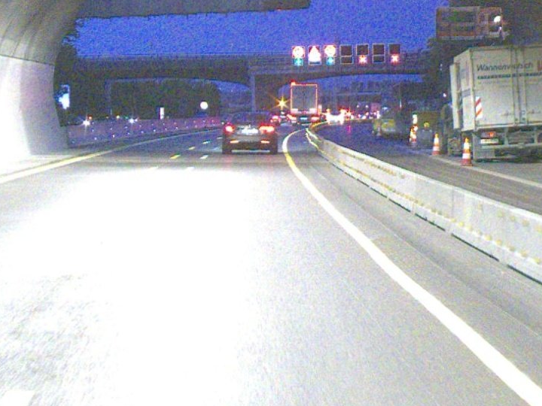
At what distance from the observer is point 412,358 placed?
15.7 meters

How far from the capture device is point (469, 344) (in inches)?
663

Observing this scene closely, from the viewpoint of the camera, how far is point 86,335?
17278mm

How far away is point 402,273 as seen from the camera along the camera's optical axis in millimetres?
24044

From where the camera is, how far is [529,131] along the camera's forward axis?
71.0 metres

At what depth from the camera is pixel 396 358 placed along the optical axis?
15933 millimetres

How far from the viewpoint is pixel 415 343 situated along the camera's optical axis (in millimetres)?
16856

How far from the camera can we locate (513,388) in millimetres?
14143

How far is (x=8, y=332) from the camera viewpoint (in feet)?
56.6

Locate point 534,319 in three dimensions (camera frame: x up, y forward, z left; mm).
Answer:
(-844, 18900, -1926)
